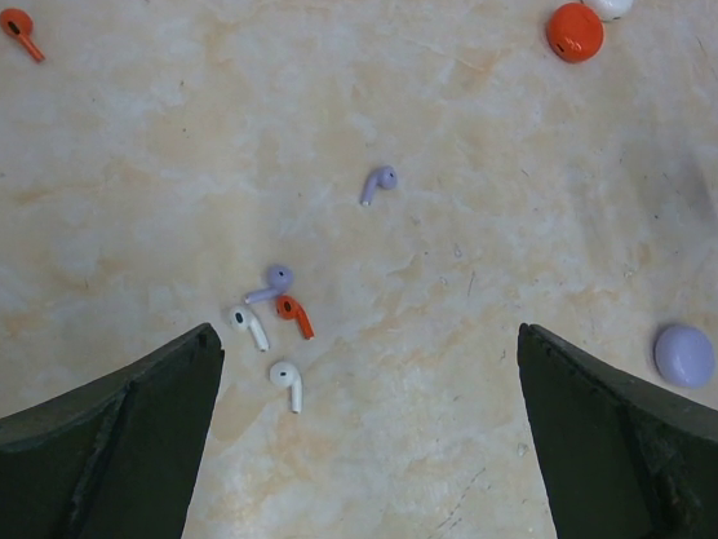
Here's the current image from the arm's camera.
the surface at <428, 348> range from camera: 34 cm
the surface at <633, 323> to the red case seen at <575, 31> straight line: 24 cm
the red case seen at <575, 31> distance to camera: 41 cm
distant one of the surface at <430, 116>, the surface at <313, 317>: the surface at <430, 116>
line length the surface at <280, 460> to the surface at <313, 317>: 9 cm
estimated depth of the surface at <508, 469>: 34 cm
